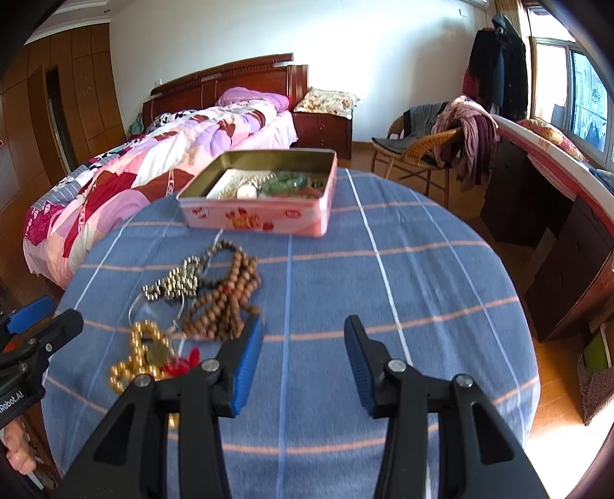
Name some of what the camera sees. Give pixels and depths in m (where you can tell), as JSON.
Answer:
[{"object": "red tassel", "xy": [182, 365]}, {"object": "silver-grey bead string", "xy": [173, 284]}, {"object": "pink patchwork quilt", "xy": [154, 154], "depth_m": 0.731}, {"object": "dark desk", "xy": [557, 230]}, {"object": "blue checked cloth", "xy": [384, 276], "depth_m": 0.215}, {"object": "pink tin box", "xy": [257, 221], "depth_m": 0.271}]

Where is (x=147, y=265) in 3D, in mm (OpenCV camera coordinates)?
(-190, 5, 251)

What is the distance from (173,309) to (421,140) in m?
1.078

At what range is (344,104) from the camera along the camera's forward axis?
1.674 metres

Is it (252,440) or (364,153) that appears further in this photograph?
(364,153)

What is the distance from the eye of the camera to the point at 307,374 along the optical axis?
6.13 inches

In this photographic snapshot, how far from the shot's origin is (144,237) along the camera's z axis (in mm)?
288

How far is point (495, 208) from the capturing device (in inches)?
43.07

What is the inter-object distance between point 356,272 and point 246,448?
0.588 ft

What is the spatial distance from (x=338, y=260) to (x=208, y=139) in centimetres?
85.8

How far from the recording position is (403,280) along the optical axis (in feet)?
0.688

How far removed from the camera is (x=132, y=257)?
26.1 centimetres

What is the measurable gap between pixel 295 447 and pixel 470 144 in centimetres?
113.0

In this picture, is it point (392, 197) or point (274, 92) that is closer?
point (392, 197)

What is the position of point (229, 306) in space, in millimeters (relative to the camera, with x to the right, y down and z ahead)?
(-57, 36, 185)

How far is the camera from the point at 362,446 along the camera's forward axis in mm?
112

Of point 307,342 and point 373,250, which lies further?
point 373,250

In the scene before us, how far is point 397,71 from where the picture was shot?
5.169ft
